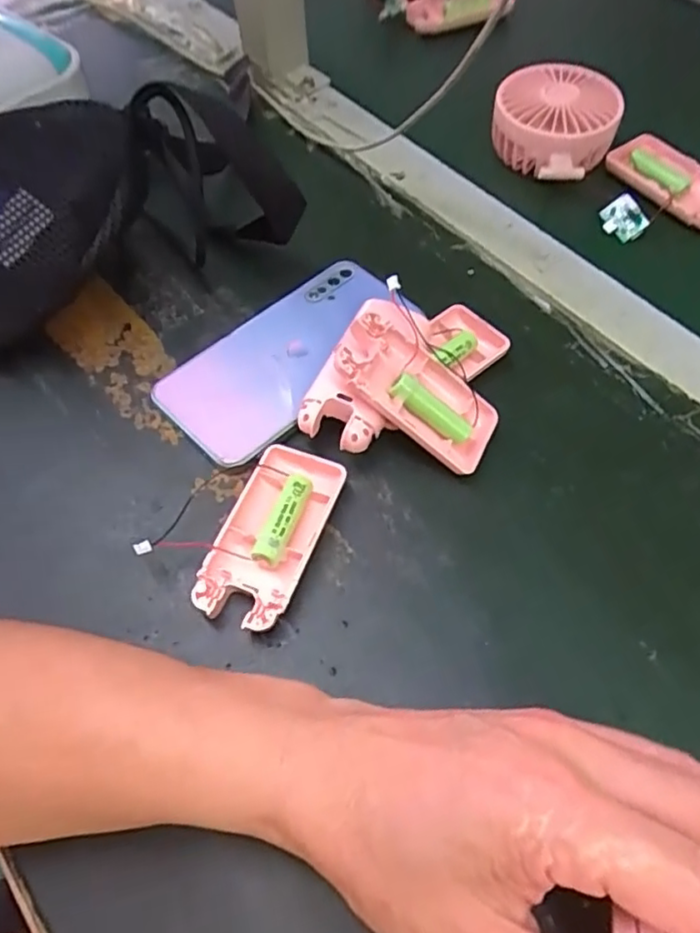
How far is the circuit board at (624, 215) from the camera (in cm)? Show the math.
Opposite edges: (609, 203), (636, 239)
True span ≈ 3.1 cm
Span in pixels = √((636 - 609)² + (239 - 203)²) = 45 px
Focal length ≈ 640 px
Depth = focal length × true span / span in pixels = 640 × 3.1 / 45 = 44.1 cm
